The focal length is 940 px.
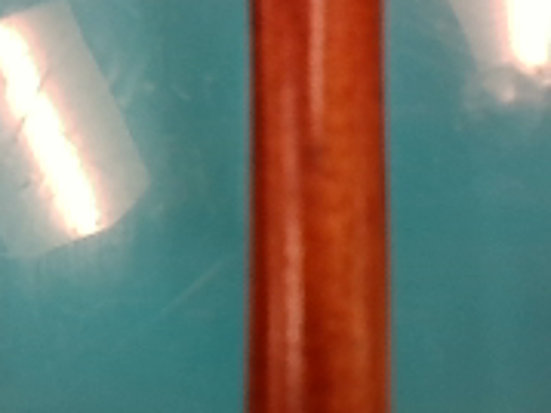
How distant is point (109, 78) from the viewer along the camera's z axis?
0.10 meters

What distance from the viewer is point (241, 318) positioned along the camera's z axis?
101 millimetres

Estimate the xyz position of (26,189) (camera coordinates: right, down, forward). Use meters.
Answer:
(-0.027, -0.002, 0.100)

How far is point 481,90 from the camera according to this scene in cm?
10.0

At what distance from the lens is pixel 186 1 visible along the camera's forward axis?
3.92 inches

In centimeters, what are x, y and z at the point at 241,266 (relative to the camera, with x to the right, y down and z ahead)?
(-0.4, 0.6, 10.1)

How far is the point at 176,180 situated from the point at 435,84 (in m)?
0.03

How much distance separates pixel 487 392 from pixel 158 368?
3.6 centimetres

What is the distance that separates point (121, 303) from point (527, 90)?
0.160 ft

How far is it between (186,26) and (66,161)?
1.9 centimetres

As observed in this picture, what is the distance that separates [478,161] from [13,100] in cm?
5.0

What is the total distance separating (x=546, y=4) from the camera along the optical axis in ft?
0.33

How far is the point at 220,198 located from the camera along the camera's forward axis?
0.331ft

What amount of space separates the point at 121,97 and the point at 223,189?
0.048 ft

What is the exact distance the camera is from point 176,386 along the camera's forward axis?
0.334 feet

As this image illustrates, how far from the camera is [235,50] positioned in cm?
10.0

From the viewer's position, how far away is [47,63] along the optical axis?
100mm

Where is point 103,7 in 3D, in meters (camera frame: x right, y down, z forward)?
(-0.018, -0.021, 0.099)
